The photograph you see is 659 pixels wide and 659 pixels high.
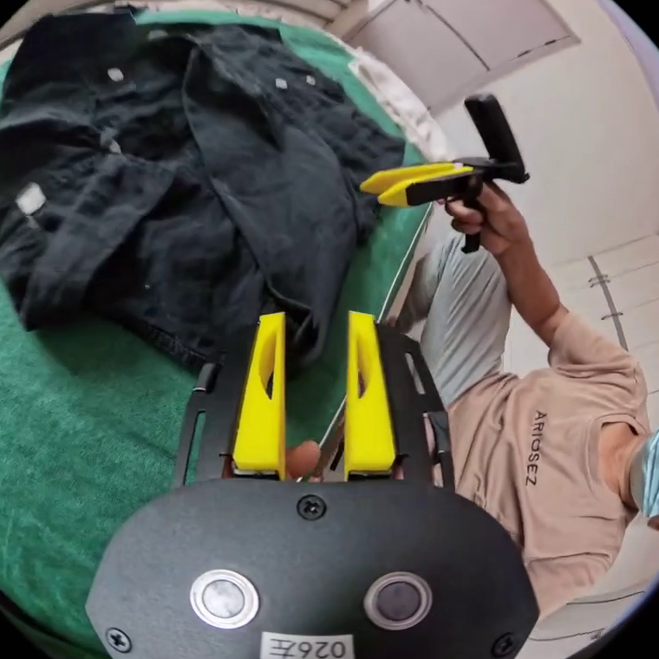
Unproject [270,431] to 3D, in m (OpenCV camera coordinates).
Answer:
(-0.018, 0.032, 0.070)

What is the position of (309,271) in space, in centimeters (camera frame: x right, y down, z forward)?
(-2.0, -6.0, 25.0)

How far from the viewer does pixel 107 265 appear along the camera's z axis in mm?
125

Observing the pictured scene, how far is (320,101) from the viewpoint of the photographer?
0.366 m

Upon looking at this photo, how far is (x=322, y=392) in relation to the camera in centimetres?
25.2

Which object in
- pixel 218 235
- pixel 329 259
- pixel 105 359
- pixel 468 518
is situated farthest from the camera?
pixel 329 259

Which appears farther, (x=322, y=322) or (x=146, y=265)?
(x=322, y=322)

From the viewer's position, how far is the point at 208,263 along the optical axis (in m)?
0.180

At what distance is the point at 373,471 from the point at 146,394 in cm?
17.1

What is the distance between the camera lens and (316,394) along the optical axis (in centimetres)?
24.5

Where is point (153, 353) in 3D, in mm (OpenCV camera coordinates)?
(-134, 19, 157)

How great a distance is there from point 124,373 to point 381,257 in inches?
14.40

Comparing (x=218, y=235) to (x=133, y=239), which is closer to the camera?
(x=133, y=239)

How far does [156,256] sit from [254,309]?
0.093 m

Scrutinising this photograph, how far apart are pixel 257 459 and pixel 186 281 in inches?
6.11

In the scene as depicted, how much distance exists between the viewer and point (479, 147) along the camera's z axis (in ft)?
5.097

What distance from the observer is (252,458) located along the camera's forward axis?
63mm

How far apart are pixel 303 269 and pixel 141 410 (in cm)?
19.5

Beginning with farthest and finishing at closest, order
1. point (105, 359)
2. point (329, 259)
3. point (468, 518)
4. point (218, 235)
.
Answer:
point (329, 259)
point (218, 235)
point (105, 359)
point (468, 518)

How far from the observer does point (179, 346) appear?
162 mm

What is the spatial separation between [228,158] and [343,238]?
0.171m

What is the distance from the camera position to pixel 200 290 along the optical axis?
6.82 inches

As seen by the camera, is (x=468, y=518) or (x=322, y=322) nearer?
(x=468, y=518)
